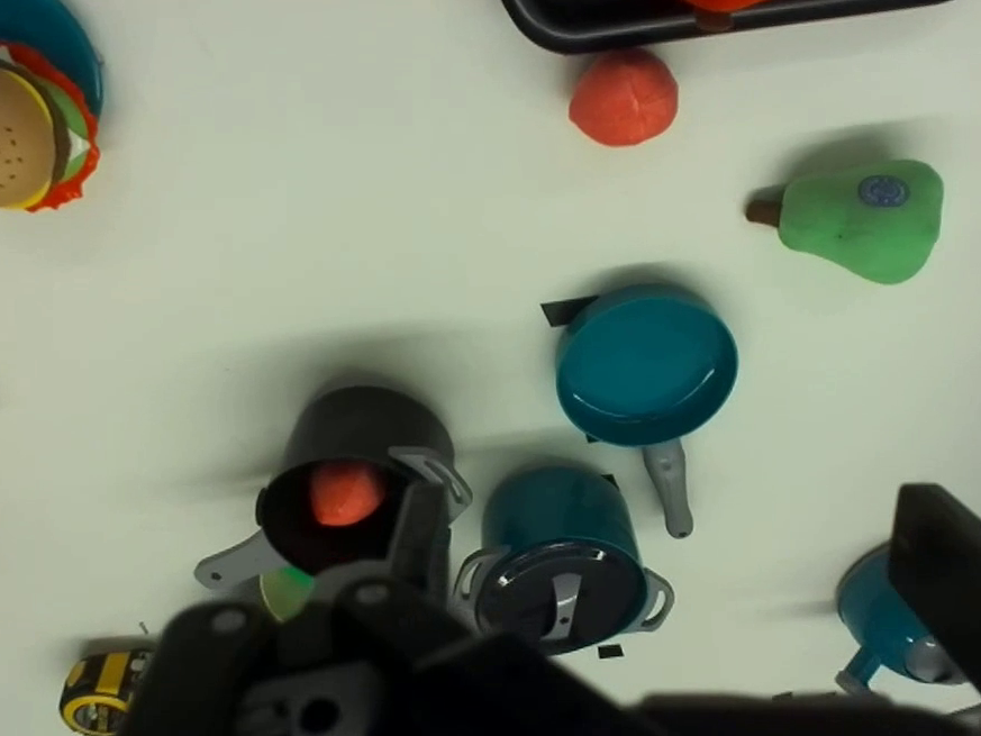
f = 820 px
Query: Do you know how wide the reddish ball at pixel (x=624, y=97) is? No need to be exact.
Result: 2 in
Query: What distance is there between the reddish ball at pixel (x=624, y=97) and the lid at pixel (x=560, y=593)? No need to be exact.
Result: 12 in
Query: Who's closer to the camera, the lid at pixel (x=560, y=593) or the reddish ball at pixel (x=624, y=97)?
Result: the reddish ball
